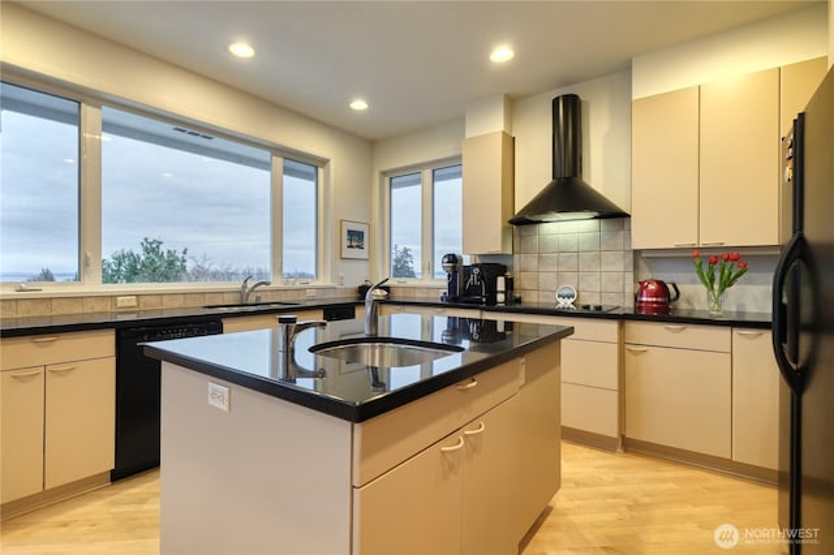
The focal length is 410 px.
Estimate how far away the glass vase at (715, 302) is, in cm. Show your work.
Endpoints: (716, 292), (716, 316)
Physical size ~ 15.7 cm
Size in the image = 316 - 292 = 24 px
Distance = focal length * physical size / size in the image = 410 * 15.7 / 24 = 268.2 cm
